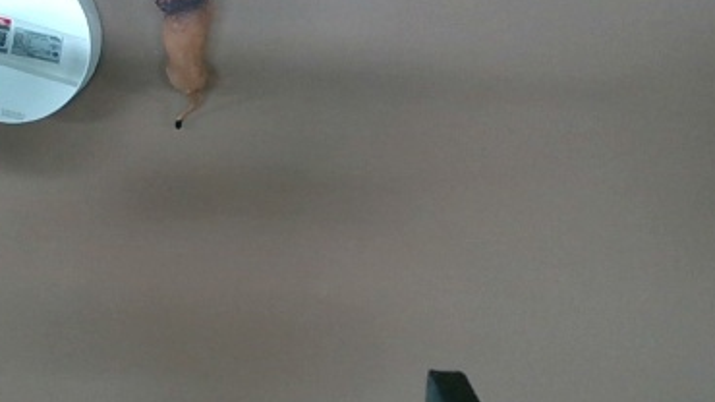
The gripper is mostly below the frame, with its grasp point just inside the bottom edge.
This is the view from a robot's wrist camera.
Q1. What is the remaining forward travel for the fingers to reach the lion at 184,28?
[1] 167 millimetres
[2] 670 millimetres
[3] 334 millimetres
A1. 3

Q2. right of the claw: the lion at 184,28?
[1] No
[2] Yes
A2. 1

